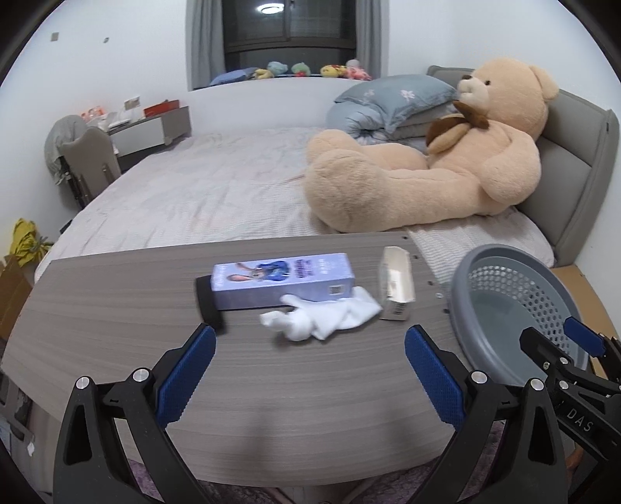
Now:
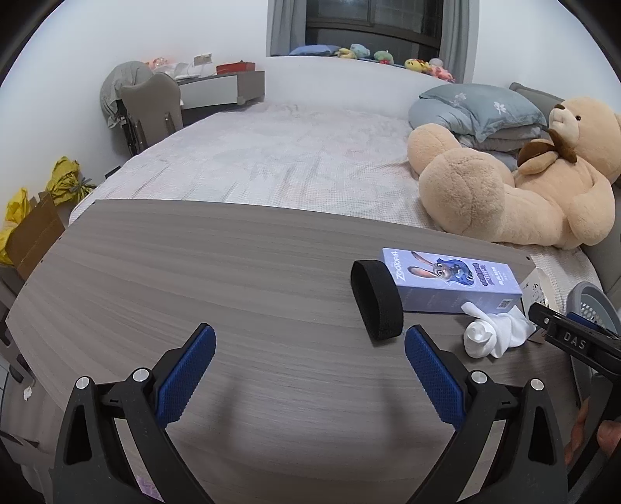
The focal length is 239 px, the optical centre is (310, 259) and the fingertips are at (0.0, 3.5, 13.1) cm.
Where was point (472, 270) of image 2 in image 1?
[292, 266]
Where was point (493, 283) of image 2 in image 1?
[314, 274]
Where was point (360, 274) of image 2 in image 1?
[200, 287]
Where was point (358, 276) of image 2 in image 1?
[197, 288]
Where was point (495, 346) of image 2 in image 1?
[311, 329]
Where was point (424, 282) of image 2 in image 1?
[239, 284]
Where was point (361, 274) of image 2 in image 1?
[200, 287]
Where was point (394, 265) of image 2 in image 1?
[218, 276]
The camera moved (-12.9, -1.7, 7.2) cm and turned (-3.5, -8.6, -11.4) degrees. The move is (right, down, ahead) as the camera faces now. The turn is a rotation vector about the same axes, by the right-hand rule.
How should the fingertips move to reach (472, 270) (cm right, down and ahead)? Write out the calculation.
In image 1: (292, 266)
Lens distortion: too large to triangulate
Depth: about 18.2 cm
Right of the camera: about 14.9 cm
Down from the camera: about 0.9 cm
Offset = (right, down, depth) - fingertips = (14.9, 0.9, 18.2) - (0.0, 3.5, 13.1) = (14.9, -2.6, 5.1) cm
Between the fingers? no
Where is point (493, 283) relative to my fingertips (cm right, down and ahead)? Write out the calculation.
In image 1: (314, 274)
Lens distortion: too large to triangulate
Depth: about 17.0 cm
Right of the camera: about 16.7 cm
Down from the camera: about 2.2 cm
Offset = (right, down, depth) - fingertips = (16.7, 2.2, 17.0) - (0.0, 3.5, 13.1) = (16.7, -1.3, 3.9) cm
Between the fingers? no
